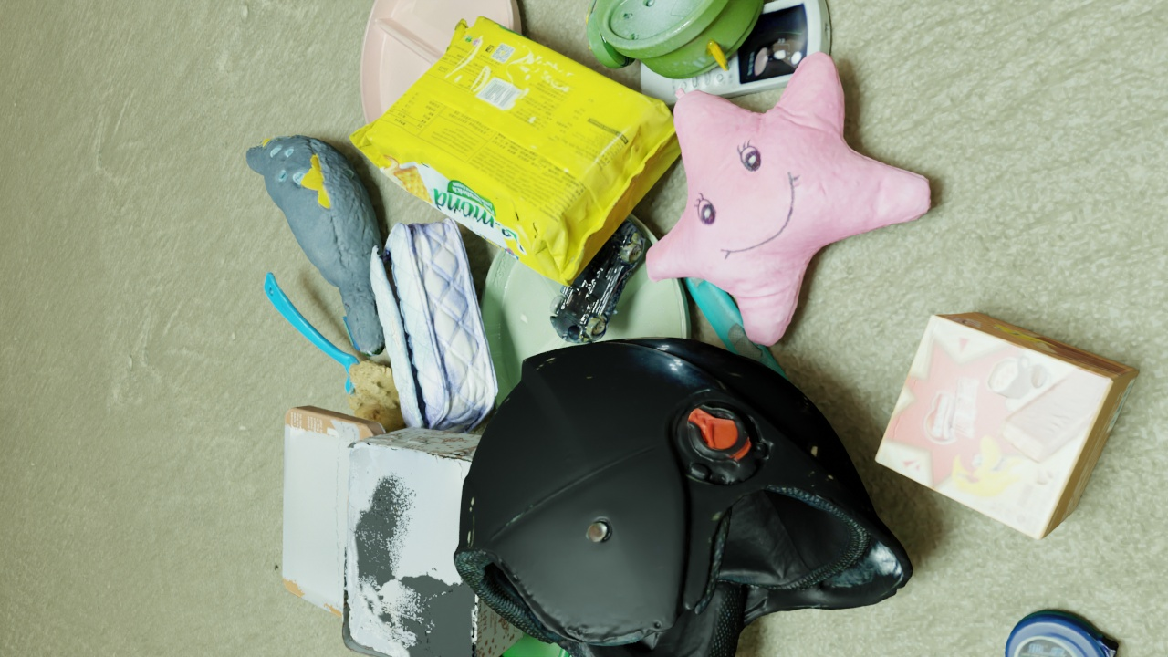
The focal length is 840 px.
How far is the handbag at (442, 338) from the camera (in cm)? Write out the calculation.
Edge pixels: (408, 224), (458, 431)
True size: about 19.9 cm
Size in the image = sqrt((458 - 408)^2 + (431 - 224)^2) = 213 px
Distance = focal length * true size / size in the image = 840 * 19.9 / 213 = 78.5 cm
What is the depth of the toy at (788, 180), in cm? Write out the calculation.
Edge pixels: (647, 271), (844, 98)
True size: about 17.8 cm
Size in the image = sqrt((844 - 647)^2 + (271 - 98)^2) = 262 px
Distance = focal length * true size / size in the image = 840 * 17.8 / 262 = 57.1 cm
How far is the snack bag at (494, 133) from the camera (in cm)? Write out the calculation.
Edge pixels: (418, 77), (632, 211)
True size: about 19.5 cm
Size in the image = sqrt((632 - 418)^2 + (211 - 77)^2) = 252 px
Distance = focal length * true size / size in the image = 840 * 19.5 / 252 = 65.0 cm
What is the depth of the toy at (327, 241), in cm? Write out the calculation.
Edge pixels: (262, 143), (382, 350)
True size: about 25.8 cm
Size in the image = sqrt((382 - 262)^2 + (350 - 143)^2) = 239 px
Distance = focal length * true size / size in the image = 840 * 25.8 / 239 = 90.7 cm
